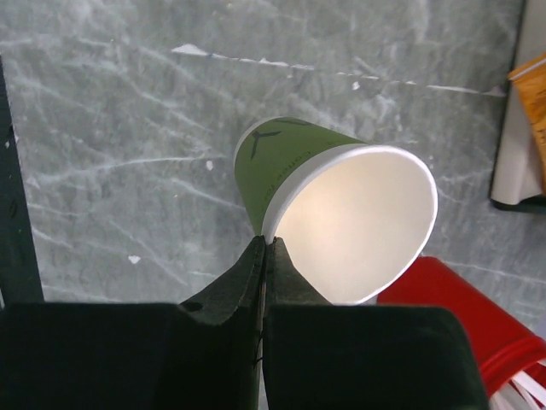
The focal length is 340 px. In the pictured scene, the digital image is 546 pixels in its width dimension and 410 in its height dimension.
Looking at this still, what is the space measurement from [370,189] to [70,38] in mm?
212

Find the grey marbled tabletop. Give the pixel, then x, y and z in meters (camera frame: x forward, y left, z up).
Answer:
(102, 128), at (0.243, 0.129, 0.054)

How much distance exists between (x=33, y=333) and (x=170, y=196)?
0.843 ft

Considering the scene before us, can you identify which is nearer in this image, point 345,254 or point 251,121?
point 345,254

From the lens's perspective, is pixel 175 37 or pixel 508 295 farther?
pixel 508 295

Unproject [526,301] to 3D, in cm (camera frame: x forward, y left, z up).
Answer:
(53.1, -39.5, -15.8)

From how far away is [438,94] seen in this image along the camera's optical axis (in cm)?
31.9

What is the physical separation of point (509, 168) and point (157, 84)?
1.191ft

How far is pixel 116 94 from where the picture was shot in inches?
9.31

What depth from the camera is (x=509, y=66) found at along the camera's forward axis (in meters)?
0.331

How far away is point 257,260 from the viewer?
0.112m

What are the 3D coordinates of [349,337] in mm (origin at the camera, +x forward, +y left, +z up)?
(32, -7, -13)

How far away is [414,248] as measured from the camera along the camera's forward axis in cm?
17.4

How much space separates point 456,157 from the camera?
0.359 m

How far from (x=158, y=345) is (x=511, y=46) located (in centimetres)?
40.9

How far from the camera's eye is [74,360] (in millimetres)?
31

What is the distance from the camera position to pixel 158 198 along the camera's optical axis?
27.7cm

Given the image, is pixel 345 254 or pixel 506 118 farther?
pixel 506 118

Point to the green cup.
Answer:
[328,201]
